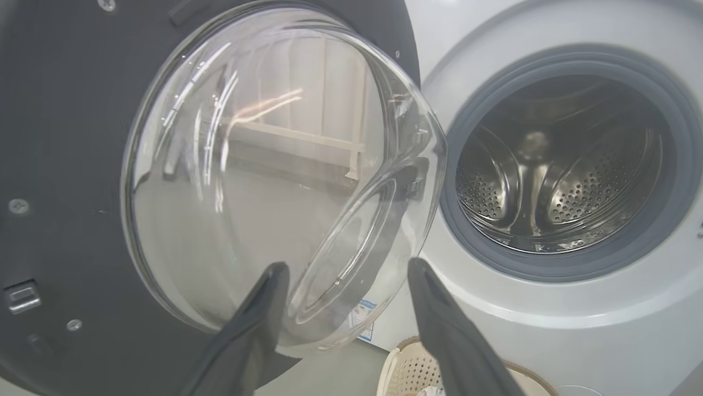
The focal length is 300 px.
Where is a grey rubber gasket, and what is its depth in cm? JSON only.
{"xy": [608, 62], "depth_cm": 33.5}
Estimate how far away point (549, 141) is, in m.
0.658
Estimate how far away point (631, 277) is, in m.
0.421
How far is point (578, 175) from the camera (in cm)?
65.9
